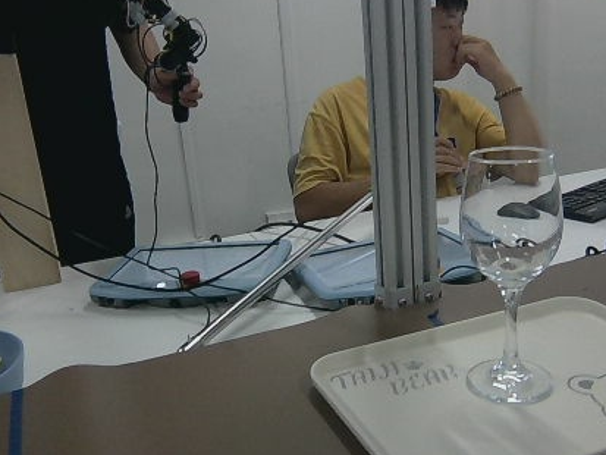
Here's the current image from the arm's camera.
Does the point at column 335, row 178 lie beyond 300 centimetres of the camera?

Nope

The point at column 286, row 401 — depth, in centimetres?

About 63 centimetres

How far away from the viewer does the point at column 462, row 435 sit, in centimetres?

About 55 centimetres

